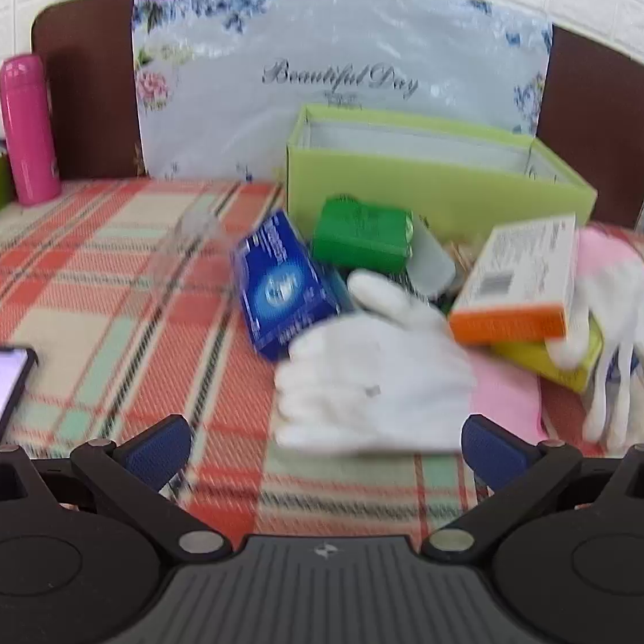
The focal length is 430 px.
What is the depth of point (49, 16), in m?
0.355
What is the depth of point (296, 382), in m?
0.228
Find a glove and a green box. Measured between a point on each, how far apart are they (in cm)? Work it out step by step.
Glove: pixel (386, 380), depth: about 20.5 cm
Green box: pixel (462, 176), depth: about 31.8 cm
Gap in the image plane: about 16.5 cm
Depth gap = 31.8 - 20.5 = 11.3 cm
Straight-line distance = sqrt(gap in the image plane^2 + depth gap^2) = sqrt(16.5^2 + 11.3^2) = 20.0 cm
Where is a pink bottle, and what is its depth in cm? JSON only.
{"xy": [21, 79], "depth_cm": 34.5}
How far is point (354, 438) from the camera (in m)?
0.188
